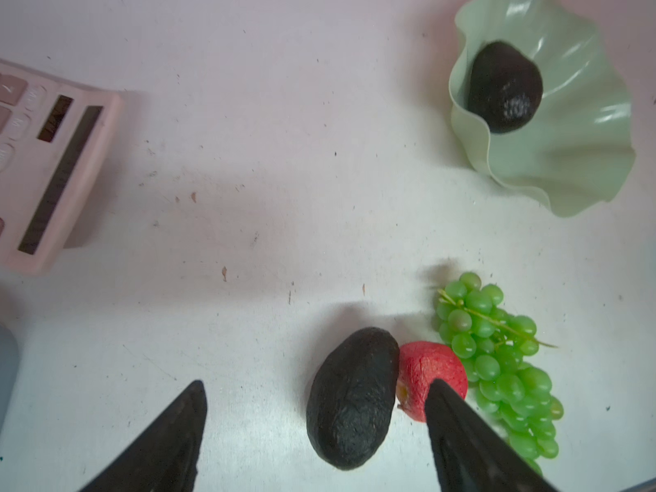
camera depth of the spot at (x=631, y=18): 46.4 cm.
the spot at (x=545, y=320) observed depth: 30.7 cm.
the spot at (x=45, y=124) range from camera: 17.2 cm.
3D dist the spot at (x=415, y=78) to the spot at (x=631, y=18): 45.5 cm.
estimated depth of the spot at (x=358, y=429): 18.1 cm.
camera-to-spot at (x=370, y=217) distance: 26.4 cm.
the spot at (x=615, y=312) depth from viewpoint: 34.2 cm.
